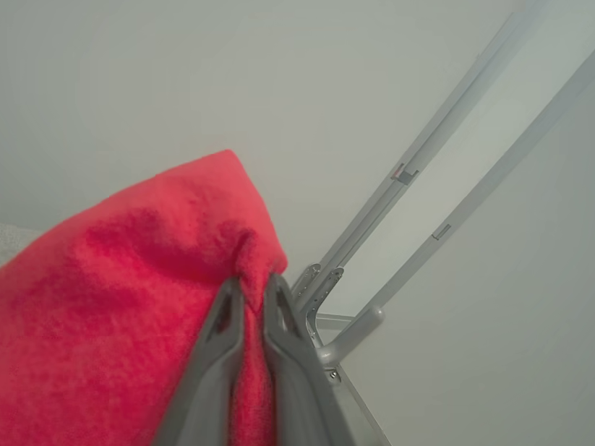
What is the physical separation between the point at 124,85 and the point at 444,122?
54.5 centimetres

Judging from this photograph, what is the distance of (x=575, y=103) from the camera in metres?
0.586

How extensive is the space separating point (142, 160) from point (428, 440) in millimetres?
652

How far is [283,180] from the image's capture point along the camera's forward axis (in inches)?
24.78

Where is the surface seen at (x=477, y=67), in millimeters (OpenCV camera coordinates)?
(298, -259, 661)

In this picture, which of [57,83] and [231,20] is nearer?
[57,83]

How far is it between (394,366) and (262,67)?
0.568 m

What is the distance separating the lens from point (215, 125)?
0.518m

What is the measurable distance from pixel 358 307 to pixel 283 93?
50.5 centimetres

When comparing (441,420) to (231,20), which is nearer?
(231,20)

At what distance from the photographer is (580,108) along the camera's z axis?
1.901 ft

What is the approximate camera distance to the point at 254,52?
485 mm

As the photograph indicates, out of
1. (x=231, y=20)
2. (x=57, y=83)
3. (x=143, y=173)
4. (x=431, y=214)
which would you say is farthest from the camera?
(x=431, y=214)

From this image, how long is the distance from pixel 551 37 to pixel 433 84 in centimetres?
19.6

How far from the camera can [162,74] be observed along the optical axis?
17.66 inches

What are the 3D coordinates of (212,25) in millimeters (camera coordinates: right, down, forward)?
(-105, -240, 444)

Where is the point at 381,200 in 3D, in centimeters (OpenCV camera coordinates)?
(16.6, -4.3, 75.8)

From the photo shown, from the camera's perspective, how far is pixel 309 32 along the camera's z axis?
1.648ft

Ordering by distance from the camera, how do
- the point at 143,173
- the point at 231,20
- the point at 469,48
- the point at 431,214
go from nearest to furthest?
1. the point at 231,20
2. the point at 143,173
3. the point at 469,48
4. the point at 431,214

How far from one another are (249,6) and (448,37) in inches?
12.90

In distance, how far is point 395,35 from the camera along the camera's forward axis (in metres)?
0.560

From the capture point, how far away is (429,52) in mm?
604

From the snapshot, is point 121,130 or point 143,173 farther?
point 143,173
